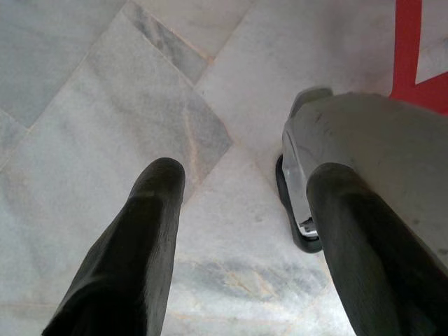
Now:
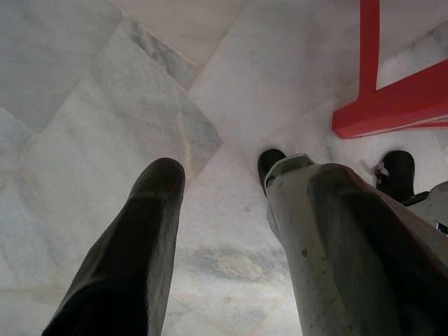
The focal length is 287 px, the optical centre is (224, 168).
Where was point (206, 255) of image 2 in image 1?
[210, 269]
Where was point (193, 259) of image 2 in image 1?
[196, 273]
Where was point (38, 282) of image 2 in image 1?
[20, 295]
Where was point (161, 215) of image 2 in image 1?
on the gripper
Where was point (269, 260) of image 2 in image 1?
[282, 277]
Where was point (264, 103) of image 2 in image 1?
[280, 100]
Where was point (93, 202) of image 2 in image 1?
[85, 206]
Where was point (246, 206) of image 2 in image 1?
[258, 215]
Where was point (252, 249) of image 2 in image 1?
[263, 264]
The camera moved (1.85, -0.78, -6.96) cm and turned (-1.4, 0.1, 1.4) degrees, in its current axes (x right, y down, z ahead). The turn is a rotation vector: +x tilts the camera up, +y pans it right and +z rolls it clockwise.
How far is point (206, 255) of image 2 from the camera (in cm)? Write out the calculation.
In image 1: (210, 269)
Lens distortion: small
With the camera's turn undone = (210, 269) rotated by (1.4, -0.1, -1.4) degrees = (212, 262)
Parallax in y = 262 − 255 = 7 px, too small to triangulate
Estimated depth ≈ 64.8 cm
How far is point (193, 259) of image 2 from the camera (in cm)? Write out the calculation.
In image 1: (196, 273)
Lens distortion: small
With the camera's turn undone = (196, 273) rotated by (1.4, -0.1, -1.4) degrees = (198, 266)
Parallax in y = 266 − 259 = 7 px, too small to triangulate
Estimated depth ≈ 65.0 cm
